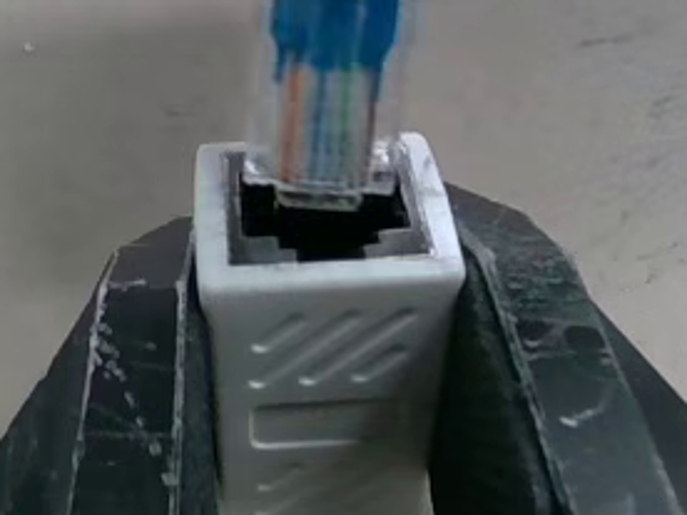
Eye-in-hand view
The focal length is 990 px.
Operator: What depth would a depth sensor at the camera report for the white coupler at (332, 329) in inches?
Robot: about 3.1 inches
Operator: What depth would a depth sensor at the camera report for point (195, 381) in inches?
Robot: about 2.9 inches
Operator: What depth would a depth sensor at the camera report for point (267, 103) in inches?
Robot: about 2.8 inches
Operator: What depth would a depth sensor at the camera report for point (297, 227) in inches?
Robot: about 3.2 inches
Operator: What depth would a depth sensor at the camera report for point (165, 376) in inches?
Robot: about 2.7 inches
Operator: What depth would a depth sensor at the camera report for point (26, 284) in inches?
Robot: about 4.3 inches
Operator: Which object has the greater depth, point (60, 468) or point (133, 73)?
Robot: point (133, 73)
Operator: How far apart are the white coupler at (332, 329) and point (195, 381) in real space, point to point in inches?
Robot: about 0.5 inches
